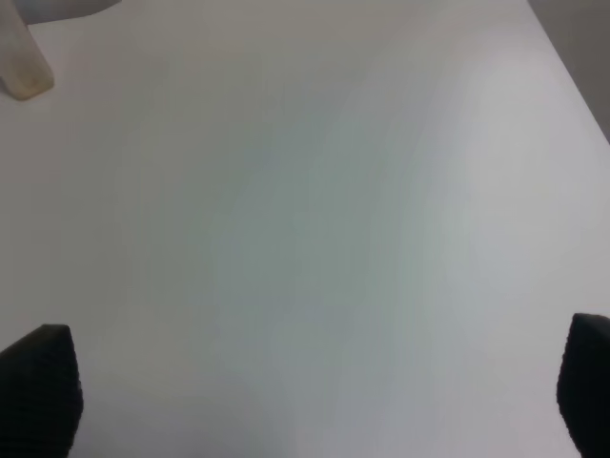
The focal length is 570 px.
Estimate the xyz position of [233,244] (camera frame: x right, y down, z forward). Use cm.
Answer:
(-4.8, 0.8, 39.1)

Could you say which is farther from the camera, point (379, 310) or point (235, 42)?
point (235, 42)

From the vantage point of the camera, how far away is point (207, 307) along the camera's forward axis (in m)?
0.362

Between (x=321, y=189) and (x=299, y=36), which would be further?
(x=299, y=36)

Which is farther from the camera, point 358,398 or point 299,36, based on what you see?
point 299,36

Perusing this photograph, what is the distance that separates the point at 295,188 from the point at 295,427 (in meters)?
0.175

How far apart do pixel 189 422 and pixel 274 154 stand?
8.34 inches

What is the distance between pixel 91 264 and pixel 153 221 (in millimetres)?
51

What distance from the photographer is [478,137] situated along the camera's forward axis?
437 millimetres

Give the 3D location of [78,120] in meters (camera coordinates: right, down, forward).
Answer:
(-0.188, -0.094, 0.486)

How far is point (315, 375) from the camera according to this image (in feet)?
1.077

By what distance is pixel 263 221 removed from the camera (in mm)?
403

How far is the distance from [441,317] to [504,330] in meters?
0.036

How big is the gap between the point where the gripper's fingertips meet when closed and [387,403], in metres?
0.210

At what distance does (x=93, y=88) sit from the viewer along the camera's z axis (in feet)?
1.685

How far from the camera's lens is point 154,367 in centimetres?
33.9

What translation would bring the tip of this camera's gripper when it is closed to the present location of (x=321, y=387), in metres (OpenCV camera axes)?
(0.006, 0.056, 0.204)

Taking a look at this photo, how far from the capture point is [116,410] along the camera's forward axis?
0.325 meters

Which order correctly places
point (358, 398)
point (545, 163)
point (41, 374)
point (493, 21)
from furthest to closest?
point (493, 21) → point (545, 163) → point (358, 398) → point (41, 374)

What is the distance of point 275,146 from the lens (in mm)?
449

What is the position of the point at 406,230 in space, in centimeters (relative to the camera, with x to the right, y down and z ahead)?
(7.0, -0.2, 38.9)

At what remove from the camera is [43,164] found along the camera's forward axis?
17.92 inches

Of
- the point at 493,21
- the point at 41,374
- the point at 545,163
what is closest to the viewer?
the point at 41,374

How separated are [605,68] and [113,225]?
1.449 ft

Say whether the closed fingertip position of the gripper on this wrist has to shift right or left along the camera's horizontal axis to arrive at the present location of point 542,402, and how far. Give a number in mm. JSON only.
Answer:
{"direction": "right", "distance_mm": 123}

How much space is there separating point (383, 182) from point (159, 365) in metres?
0.199

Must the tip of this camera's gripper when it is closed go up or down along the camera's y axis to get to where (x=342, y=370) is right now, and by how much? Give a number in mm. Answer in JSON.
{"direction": "down", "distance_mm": 48}
